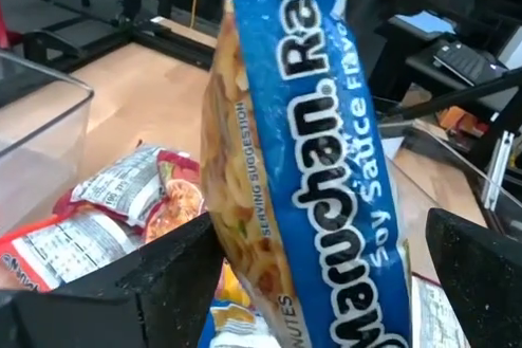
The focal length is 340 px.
| the packet at pixel (296,185) height off gripper centerline, wrist view (cm) | 3 up |
| lateral move to align with the packet at pixel (296,185) (cm) | 1 left |
